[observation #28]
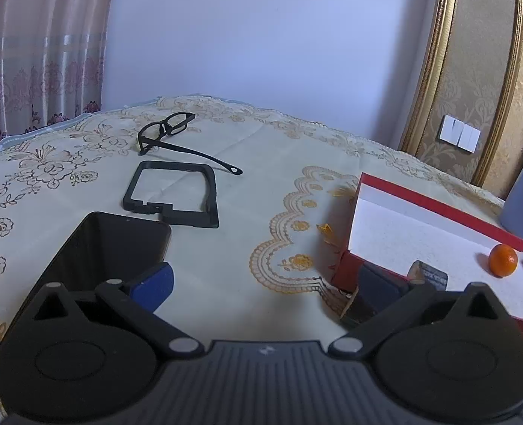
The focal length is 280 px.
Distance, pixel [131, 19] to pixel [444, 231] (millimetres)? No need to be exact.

1218mm.

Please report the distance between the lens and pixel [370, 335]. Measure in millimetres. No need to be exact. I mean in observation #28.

64mm.

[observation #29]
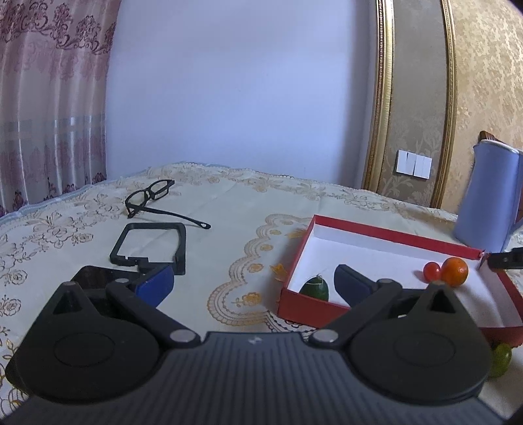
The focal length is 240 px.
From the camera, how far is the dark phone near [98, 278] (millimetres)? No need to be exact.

200mm.

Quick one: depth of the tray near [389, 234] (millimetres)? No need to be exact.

319mm.

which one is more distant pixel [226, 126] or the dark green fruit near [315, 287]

Pixel [226, 126].

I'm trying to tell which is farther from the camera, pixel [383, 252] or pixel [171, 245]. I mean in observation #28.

Pixel [383, 252].

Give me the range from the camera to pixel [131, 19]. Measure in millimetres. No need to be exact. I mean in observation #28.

834mm.

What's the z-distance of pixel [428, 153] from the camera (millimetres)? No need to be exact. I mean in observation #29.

801mm.

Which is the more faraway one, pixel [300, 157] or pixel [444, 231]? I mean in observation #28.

Pixel [300, 157].

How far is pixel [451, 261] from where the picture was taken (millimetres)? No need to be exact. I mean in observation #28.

263mm.

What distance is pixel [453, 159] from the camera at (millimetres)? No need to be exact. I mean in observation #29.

806mm.

